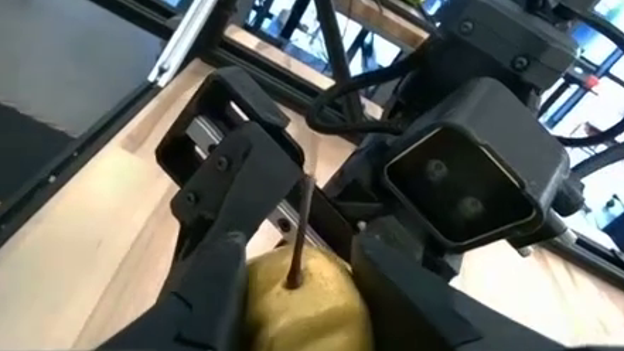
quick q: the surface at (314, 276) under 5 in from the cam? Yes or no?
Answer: Yes.
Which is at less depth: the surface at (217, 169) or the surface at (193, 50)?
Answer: The surface at (217, 169).
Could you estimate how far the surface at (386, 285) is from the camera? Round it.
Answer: About 3 in.
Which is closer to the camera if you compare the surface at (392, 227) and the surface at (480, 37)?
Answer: The surface at (392, 227).
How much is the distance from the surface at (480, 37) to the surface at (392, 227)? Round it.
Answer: About 4 in.
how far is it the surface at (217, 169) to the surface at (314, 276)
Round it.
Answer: About 3 in.
